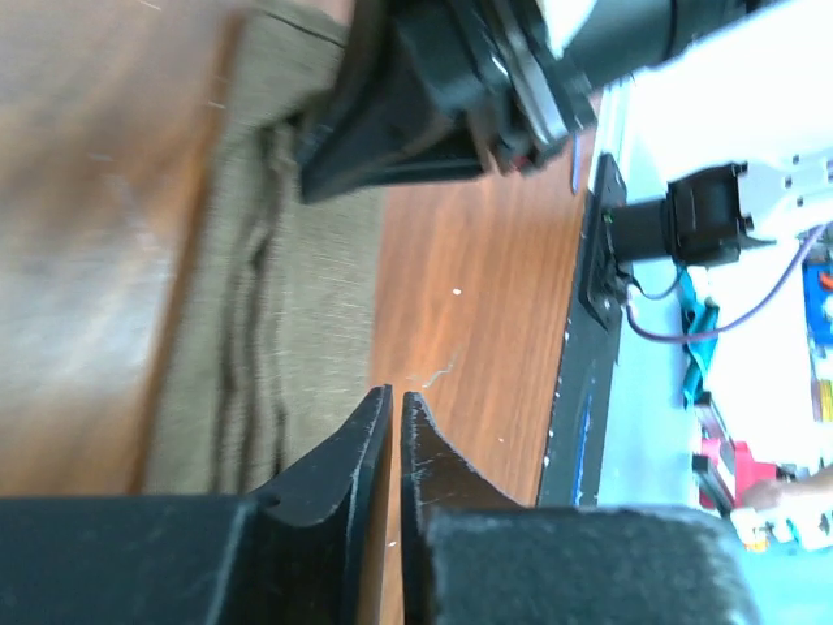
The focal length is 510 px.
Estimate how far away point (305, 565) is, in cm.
4.6
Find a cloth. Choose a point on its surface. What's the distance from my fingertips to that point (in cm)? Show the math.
Where the fingertips would meet: pixel (396, 400), depth: about 14.8 cm
Cloth: pixel (267, 374), depth: about 19.9 cm
Ahead = object depth - fingertip depth = 19.9 - 14.8 = 5.1 cm
Right of the fingertips: about -5.4 cm
Down from the fingertips: about -0.2 cm
Distance = sqrt(ahead^2 + right^2 + down^2) = sqrt(5.1^2 + (-5.4)^2 + (-0.2)^2) = 7.4 cm
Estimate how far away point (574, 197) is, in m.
0.502
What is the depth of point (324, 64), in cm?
21.6
